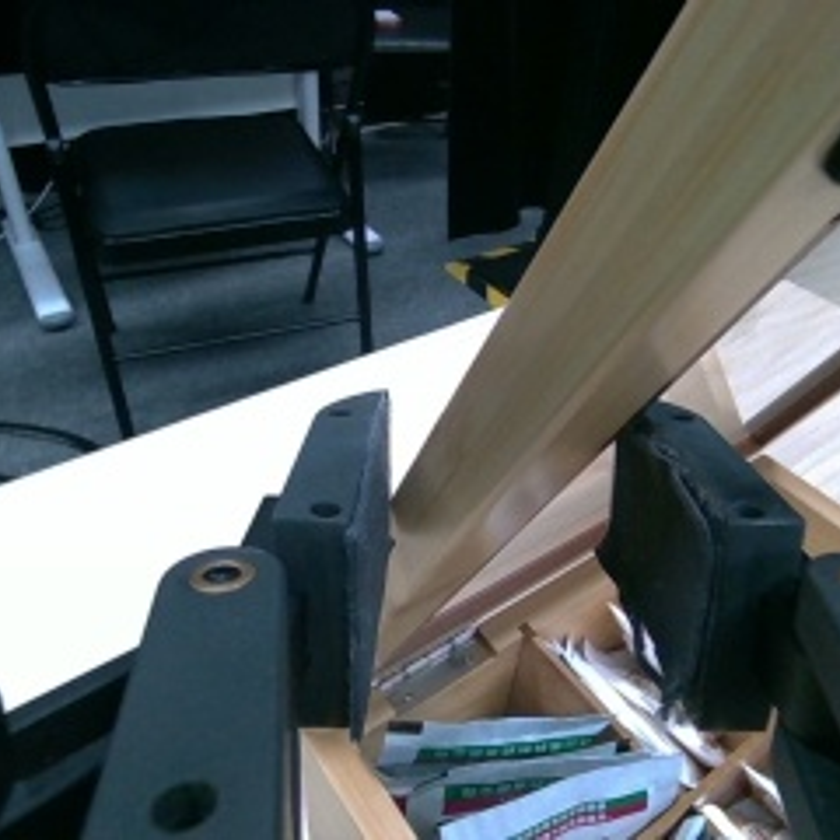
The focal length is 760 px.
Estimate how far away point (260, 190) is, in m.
1.180
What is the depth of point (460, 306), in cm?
174.1
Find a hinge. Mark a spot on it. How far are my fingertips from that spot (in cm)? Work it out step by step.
Where the fingertips would meet: at (505, 470), depth ≈ 11.4 cm
Hinge: at (463, 652), depth ≈ 24.6 cm
Ahead = object depth − fingertip depth = 24.6 − 11.4 = 13.2 cm
Right of the fingertips ≈ -0.2 cm
Down from the fingertips ≈ 6.8 cm
Total distance = √(ahead² + right² + down²) = √(13.2² + (-0.2)² + 6.8²) = 14.8 cm
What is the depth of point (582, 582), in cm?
26.9
